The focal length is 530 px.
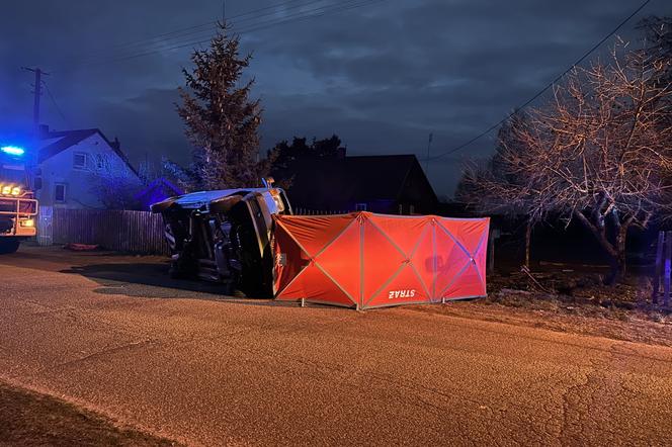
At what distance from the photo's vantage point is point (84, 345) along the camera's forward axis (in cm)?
670

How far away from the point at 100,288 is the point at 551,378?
30.6 ft

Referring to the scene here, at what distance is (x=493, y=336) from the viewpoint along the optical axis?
7613 mm

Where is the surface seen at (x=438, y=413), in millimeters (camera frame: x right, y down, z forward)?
(906, 1673, 4688)

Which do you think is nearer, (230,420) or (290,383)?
(230,420)

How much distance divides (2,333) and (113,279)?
5855 mm

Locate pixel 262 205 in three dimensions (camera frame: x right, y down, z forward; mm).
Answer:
(-1456, -351, 10547)

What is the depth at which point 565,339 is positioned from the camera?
7594 millimetres

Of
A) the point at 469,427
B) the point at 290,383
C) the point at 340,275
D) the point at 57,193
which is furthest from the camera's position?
the point at 57,193

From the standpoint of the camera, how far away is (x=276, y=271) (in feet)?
33.4

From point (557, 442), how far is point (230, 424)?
2.61 metres

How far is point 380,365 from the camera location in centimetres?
604

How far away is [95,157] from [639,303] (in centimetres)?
3429

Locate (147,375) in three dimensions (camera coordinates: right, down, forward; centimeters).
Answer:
(-197, 159, 555)

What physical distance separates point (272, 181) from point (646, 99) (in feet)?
27.9

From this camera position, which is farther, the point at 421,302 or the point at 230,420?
the point at 421,302

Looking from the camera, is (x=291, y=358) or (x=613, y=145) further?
(x=613, y=145)

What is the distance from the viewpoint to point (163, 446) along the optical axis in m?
3.98

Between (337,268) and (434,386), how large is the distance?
454cm

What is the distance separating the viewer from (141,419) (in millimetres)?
4461

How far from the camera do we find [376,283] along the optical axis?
971 cm

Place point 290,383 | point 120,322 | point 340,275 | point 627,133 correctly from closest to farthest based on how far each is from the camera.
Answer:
point 290,383 < point 120,322 < point 340,275 < point 627,133

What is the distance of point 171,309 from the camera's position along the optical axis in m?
9.12
